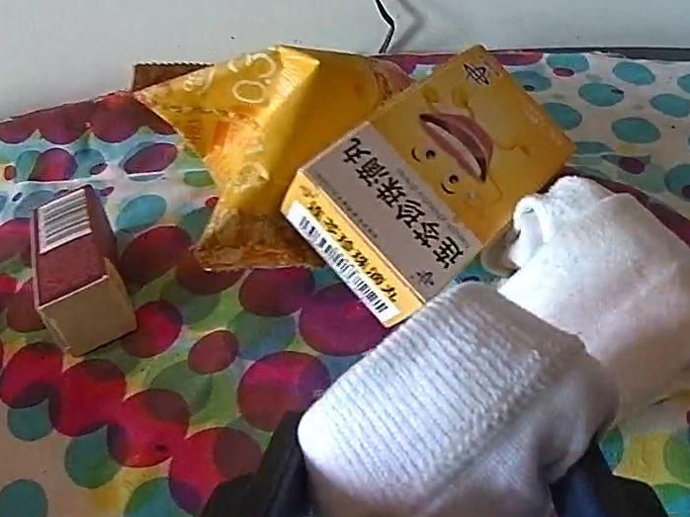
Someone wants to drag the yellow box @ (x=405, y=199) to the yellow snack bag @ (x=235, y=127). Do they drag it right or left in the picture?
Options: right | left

left

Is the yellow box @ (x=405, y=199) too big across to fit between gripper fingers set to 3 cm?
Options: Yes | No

Yes

